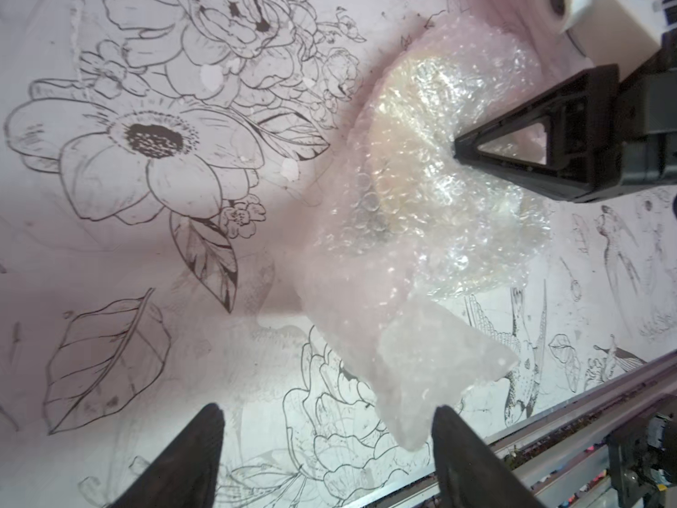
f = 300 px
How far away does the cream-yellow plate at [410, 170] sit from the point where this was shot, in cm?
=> 18.8
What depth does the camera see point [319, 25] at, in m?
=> 0.183
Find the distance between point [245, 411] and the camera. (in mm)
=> 153
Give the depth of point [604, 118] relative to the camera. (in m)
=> 0.172
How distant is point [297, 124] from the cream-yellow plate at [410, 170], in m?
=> 0.072
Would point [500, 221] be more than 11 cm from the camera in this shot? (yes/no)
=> yes
